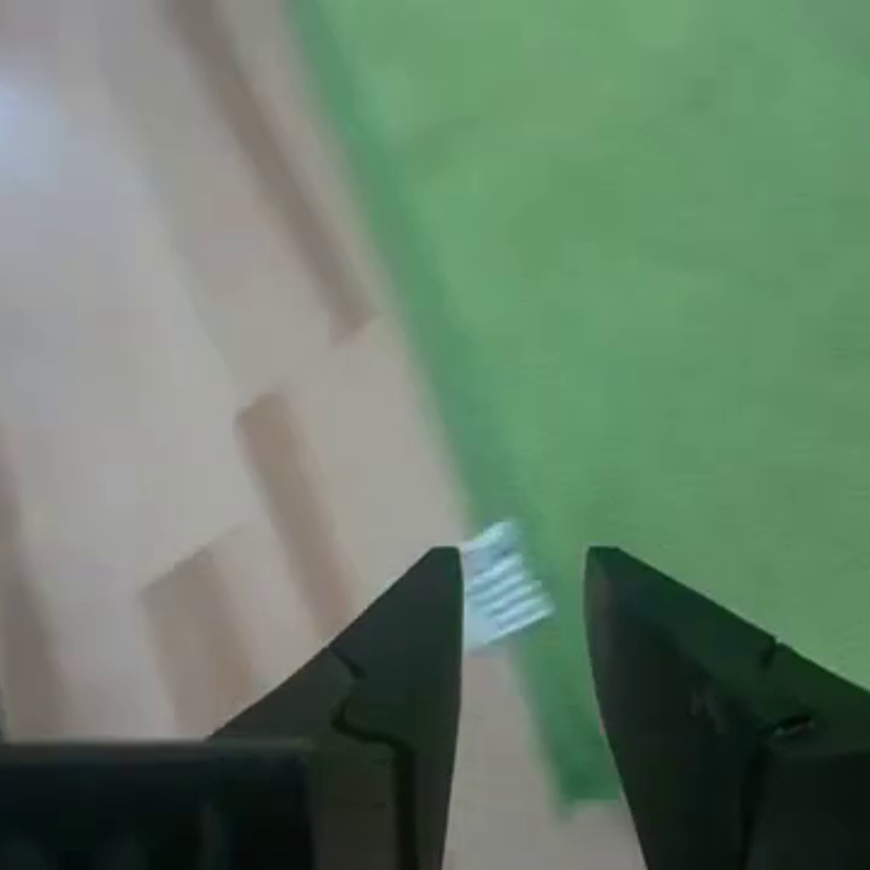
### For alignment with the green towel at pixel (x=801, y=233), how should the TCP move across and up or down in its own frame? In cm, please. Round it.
right by 6 cm, then up by 4 cm

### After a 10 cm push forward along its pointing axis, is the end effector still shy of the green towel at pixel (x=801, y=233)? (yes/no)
no

